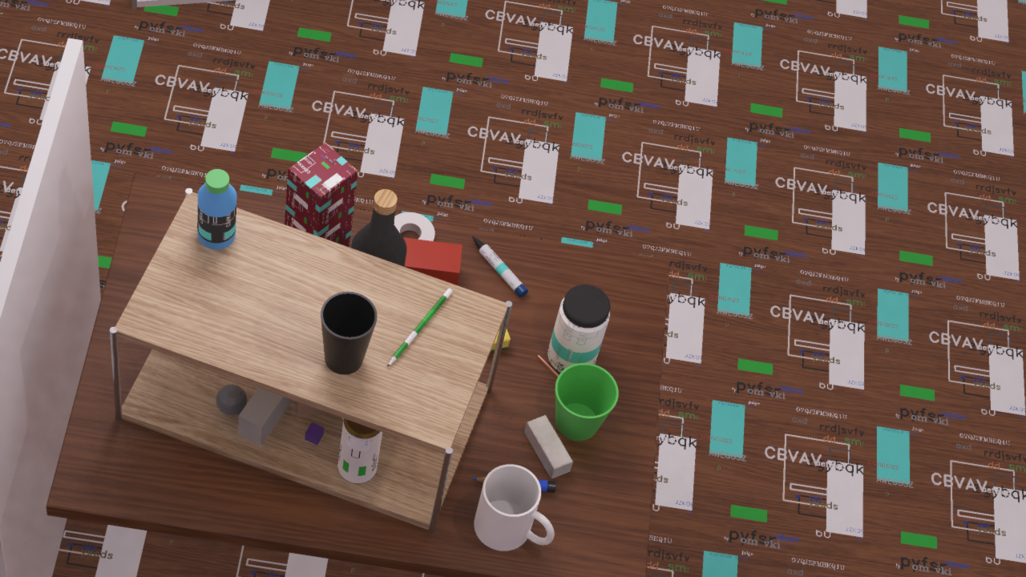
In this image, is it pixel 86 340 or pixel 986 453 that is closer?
pixel 86 340

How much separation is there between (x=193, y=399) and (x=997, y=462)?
156.7cm

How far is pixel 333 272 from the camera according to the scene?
105.15 inches

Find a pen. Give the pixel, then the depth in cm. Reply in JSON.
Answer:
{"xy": [420, 326], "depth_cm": 263.3}

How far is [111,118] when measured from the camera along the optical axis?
12.433 ft

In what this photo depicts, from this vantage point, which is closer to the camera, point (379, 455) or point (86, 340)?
point (379, 455)

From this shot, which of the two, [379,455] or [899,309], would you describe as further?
[899,309]

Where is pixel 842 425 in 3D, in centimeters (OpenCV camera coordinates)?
(59.1, 24.5, 362.8)

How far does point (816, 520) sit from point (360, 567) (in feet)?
2.62

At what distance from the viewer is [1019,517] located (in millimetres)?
3570

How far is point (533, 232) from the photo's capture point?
148.54 inches

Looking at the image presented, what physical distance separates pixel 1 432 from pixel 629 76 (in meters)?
1.75

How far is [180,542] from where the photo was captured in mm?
3333

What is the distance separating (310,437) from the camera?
275.7 cm

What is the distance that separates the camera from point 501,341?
275.0cm

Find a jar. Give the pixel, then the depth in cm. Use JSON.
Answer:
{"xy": [579, 327], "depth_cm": 279.3}

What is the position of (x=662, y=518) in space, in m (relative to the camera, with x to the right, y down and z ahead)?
(0.257, 0.395, 3.476)

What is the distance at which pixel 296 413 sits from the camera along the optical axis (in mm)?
2790

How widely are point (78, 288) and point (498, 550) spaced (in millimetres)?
806
